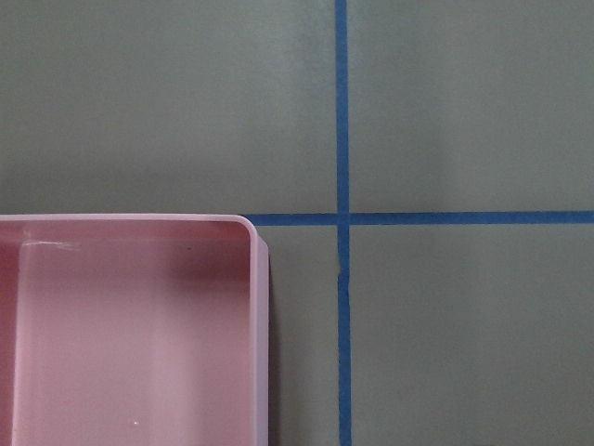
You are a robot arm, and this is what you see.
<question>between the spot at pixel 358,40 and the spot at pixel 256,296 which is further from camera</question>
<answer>the spot at pixel 358,40</answer>
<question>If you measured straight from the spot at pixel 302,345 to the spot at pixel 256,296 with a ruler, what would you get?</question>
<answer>about 11.4 cm</answer>
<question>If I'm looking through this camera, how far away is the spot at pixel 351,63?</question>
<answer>about 37.6 cm</answer>
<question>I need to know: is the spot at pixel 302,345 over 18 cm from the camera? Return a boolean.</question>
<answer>true</answer>
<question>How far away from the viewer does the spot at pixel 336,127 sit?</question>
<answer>about 37.3 cm</answer>
